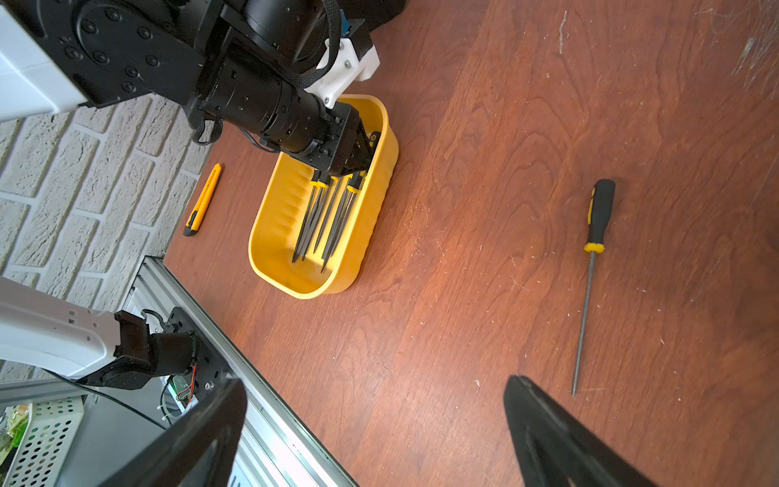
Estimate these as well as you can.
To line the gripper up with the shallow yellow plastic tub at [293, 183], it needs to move 13.0 cm to the left.
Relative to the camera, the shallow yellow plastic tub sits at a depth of 41.5 cm.
